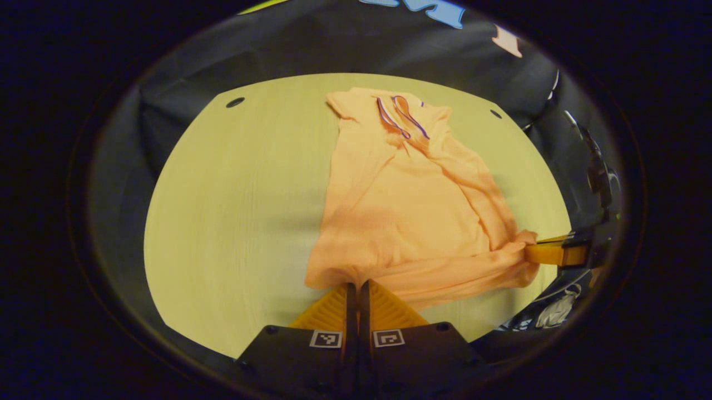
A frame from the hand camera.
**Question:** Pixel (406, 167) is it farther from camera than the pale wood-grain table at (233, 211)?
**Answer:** Yes.

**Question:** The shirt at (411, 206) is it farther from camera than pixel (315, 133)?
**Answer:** No.

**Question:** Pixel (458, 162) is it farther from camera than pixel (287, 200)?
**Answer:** Yes.

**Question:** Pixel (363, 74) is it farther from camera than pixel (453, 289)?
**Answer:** Yes.

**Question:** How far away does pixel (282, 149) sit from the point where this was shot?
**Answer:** About 25.4 cm.

